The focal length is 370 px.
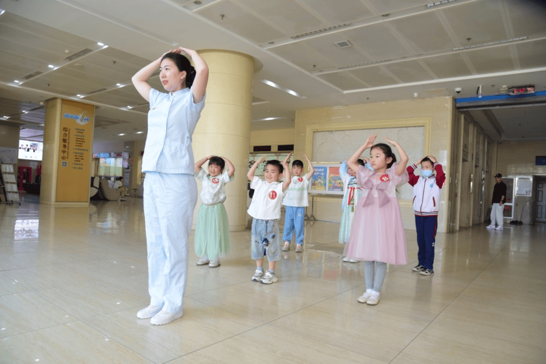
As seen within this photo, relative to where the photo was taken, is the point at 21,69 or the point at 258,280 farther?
the point at 21,69

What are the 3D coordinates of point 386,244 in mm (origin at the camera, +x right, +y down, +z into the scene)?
(957, 531, 3131)

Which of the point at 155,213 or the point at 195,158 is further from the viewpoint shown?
the point at 195,158

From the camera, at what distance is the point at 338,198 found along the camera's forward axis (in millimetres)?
12555

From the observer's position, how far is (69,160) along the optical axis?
13.1 m

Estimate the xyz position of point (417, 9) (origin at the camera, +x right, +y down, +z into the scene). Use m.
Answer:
(2.30, -2.74, 5.89)

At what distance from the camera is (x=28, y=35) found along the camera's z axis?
7.69 m

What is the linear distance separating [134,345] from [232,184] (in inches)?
226

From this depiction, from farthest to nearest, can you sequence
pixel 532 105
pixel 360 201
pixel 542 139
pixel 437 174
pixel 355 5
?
pixel 542 139 > pixel 532 105 > pixel 355 5 > pixel 437 174 > pixel 360 201

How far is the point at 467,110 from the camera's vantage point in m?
10.8

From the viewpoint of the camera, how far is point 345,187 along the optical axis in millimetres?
5535

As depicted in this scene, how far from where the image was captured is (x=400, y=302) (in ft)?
10.6

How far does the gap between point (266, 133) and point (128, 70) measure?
32.1 ft

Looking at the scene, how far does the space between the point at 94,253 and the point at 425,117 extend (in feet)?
31.4

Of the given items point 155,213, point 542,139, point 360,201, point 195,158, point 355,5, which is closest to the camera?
point 155,213

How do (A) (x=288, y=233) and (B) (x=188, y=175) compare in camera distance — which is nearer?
(B) (x=188, y=175)

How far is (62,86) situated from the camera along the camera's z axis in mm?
11531

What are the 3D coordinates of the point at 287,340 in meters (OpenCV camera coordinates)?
(0.09, 0.95, 2.22)

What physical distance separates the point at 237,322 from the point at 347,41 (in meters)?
6.30

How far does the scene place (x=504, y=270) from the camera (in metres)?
4.95

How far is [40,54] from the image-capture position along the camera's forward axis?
8.86 m

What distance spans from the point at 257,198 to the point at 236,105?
170 inches

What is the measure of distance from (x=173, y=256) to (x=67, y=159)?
12620mm
